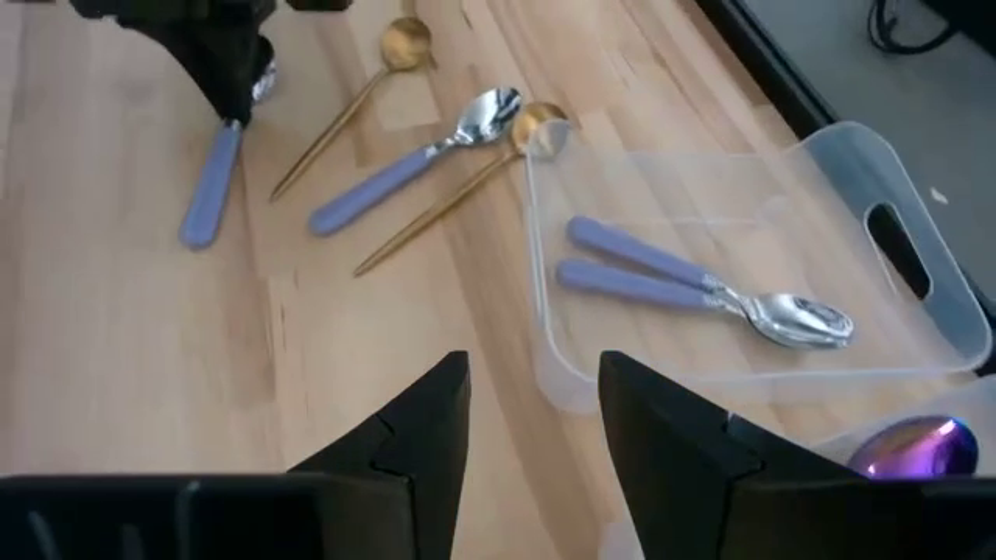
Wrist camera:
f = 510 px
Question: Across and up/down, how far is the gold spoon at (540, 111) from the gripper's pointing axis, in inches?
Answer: right: 0.8, up: 1.8

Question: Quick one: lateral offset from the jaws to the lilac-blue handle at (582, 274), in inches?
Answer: right: 1.6

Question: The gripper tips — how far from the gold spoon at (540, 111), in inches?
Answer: 10.5

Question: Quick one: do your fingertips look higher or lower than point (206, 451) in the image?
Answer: higher

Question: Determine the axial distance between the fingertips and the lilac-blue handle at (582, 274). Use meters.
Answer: 0.183

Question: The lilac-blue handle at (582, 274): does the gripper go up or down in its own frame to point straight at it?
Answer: down

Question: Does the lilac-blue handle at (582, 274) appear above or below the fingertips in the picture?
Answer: above

